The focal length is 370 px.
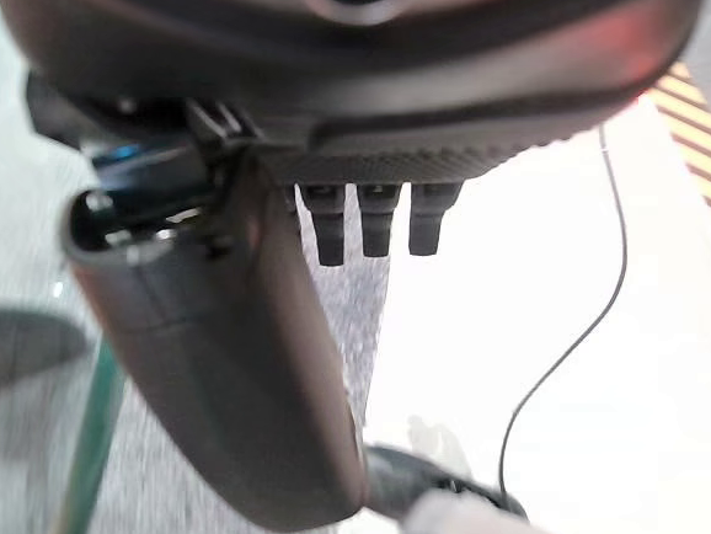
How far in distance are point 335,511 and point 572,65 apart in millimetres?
95

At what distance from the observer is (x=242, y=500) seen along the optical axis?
0.072m

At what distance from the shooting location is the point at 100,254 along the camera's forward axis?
4.5 centimetres

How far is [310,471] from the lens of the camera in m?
0.074

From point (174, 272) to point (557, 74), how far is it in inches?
2.11

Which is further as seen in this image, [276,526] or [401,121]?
[276,526]

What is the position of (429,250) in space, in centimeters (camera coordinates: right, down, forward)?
(3.1, -0.7, 15.5)

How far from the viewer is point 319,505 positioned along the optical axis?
80mm

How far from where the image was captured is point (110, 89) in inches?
1.82

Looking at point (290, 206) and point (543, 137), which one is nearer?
point (543, 137)

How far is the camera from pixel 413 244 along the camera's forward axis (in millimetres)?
153

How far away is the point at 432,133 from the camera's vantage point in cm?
5.5

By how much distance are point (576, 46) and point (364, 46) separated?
25 millimetres

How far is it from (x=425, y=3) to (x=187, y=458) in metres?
0.077

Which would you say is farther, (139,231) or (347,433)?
(347,433)

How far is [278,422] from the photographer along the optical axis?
6.4 cm

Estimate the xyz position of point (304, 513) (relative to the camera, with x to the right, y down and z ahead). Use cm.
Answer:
(-1.1, 5.5, 8.0)

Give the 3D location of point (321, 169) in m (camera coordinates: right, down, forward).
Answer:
(-0.007, -0.019, 0.072)

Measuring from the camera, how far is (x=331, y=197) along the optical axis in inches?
4.44

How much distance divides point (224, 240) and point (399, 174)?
1.55 inches

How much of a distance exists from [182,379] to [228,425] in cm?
1.3
